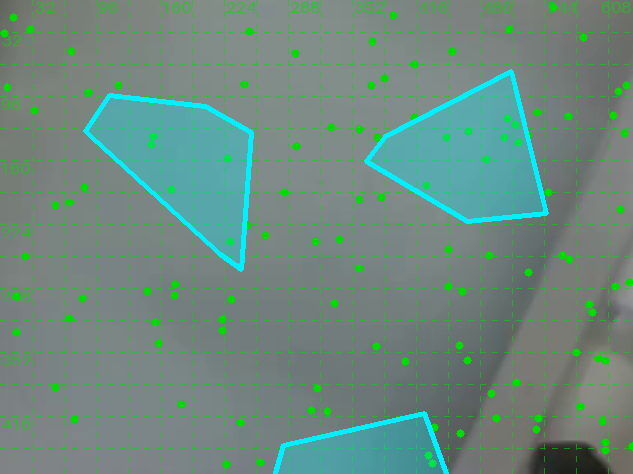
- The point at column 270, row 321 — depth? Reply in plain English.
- The camera is 28.0 cm from the point at column 270, row 321.
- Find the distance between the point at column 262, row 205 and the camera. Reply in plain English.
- Around 28.5 cm.
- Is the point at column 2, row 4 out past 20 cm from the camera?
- Yep.
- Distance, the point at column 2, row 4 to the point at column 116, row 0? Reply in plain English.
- ~4.0 cm
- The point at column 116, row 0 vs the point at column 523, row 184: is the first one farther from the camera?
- Yep.
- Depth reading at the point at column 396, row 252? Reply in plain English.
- That's 26.7 cm.
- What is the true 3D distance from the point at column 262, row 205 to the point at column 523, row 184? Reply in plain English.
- 7.7 cm
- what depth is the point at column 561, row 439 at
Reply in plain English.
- I'd say 24.5 cm.
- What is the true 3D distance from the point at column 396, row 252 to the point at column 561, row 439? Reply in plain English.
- Estimated: 6.5 cm.
